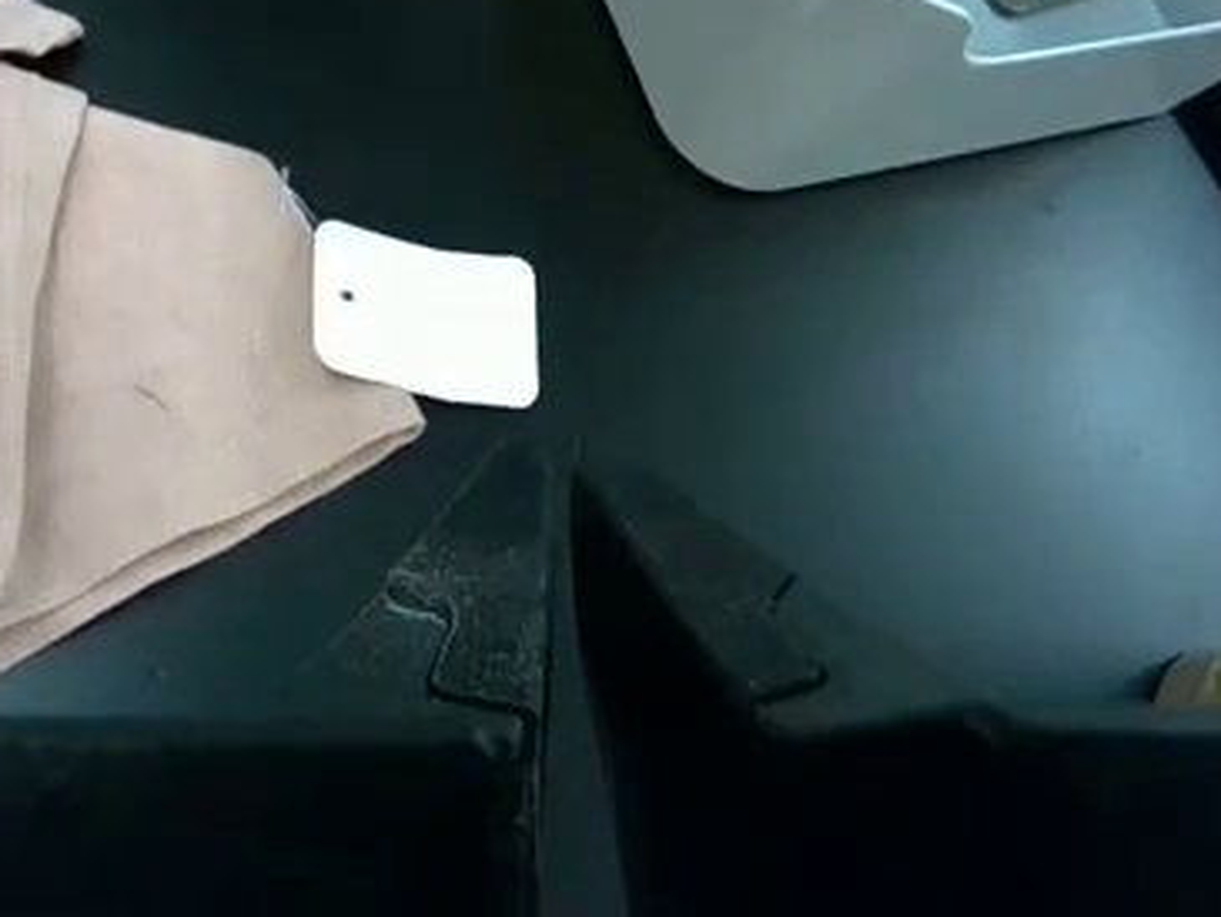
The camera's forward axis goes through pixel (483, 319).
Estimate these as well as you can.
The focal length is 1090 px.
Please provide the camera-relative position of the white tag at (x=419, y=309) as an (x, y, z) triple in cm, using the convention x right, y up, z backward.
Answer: (-1.2, -0.1, -22.5)
